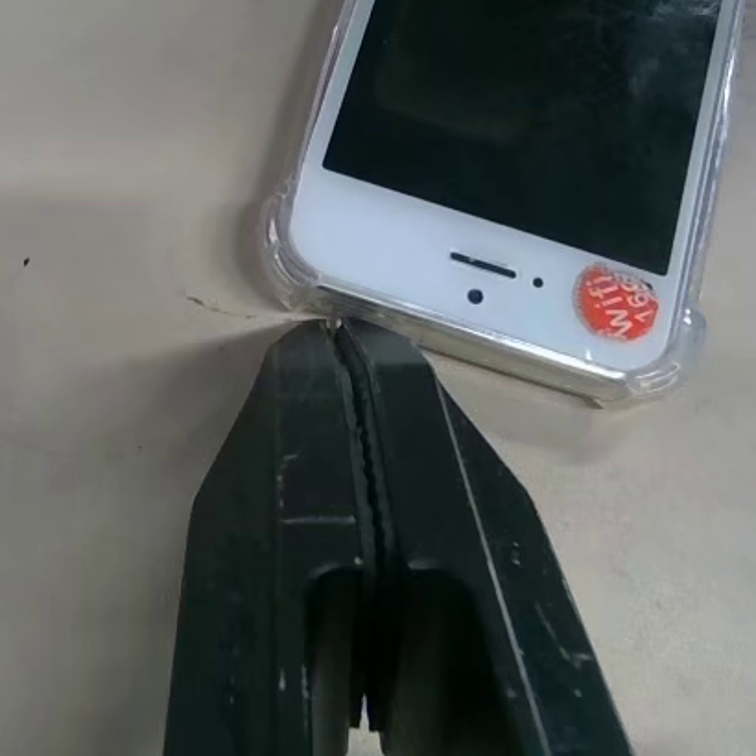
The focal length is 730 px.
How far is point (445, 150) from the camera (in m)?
0.10
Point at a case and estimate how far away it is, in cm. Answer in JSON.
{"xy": [305, 290], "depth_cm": 9.9}
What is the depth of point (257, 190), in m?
0.11
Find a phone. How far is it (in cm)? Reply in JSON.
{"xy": [502, 189], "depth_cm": 10.1}
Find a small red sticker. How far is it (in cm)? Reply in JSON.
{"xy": [616, 303], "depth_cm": 9.9}
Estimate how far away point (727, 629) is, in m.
0.10
